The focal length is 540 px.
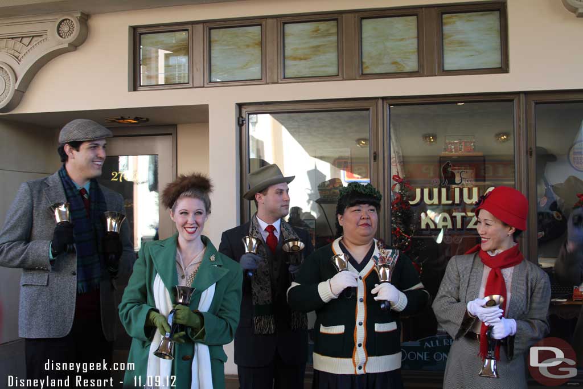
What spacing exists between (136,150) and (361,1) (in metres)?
2.68

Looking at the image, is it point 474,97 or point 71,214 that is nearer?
point 71,214

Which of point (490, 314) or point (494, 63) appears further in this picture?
point (494, 63)

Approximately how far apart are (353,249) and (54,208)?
175 cm

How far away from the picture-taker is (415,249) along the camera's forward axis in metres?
4.67

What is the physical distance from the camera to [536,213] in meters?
4.39

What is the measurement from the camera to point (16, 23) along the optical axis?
4.97 metres

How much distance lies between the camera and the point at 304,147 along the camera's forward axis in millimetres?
4828

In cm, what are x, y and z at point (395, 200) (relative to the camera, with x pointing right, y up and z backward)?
(89, -5, -465)

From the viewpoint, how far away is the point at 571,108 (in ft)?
14.5

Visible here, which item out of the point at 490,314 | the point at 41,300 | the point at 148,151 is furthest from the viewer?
the point at 148,151

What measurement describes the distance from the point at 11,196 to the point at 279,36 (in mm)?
2963

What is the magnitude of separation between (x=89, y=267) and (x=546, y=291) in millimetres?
2600

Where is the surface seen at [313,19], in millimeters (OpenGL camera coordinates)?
(191, 1524, -4707)

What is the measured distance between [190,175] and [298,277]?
2.82 ft

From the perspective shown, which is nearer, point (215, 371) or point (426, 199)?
point (215, 371)

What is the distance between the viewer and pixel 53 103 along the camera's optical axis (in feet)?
16.2

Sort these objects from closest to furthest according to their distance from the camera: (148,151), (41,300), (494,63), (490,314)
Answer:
(490,314) < (41,300) < (494,63) < (148,151)

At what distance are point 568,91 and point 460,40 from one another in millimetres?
952

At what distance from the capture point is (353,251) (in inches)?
123

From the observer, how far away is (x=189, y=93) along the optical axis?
4.79 meters

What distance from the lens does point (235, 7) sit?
475 centimetres

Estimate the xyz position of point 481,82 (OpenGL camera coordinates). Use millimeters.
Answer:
(1535, 902, -4379)
